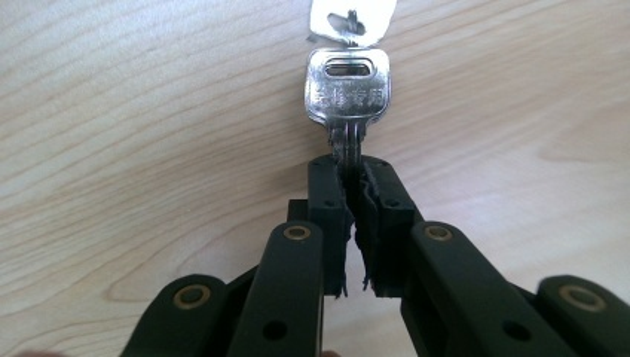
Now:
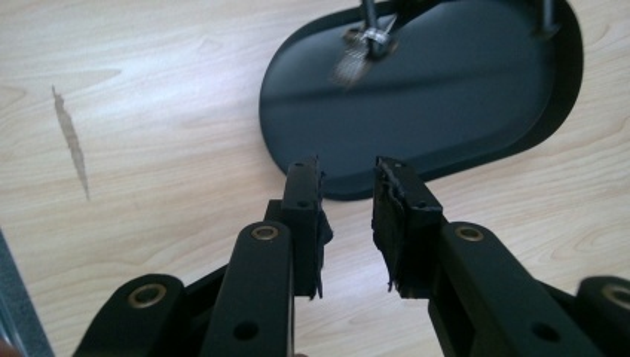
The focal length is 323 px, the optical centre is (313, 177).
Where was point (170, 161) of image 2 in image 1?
out of view
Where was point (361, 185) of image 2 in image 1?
out of view
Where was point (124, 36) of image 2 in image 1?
out of view
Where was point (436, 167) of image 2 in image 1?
out of view
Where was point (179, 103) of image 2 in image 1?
out of view
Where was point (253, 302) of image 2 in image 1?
on the gripper
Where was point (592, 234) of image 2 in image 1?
out of view
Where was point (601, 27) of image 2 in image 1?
out of view
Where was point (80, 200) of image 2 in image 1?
out of view
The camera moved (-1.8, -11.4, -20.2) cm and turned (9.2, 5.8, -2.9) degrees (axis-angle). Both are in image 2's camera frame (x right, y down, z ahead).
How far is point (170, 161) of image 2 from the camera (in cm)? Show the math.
Match in image 1: out of view, so can't triangulate
Depth by eye ~ 27.5 cm
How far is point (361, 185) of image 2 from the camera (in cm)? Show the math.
Match in image 1: out of view, so can't triangulate
Depth by eye ~ 30.4 cm
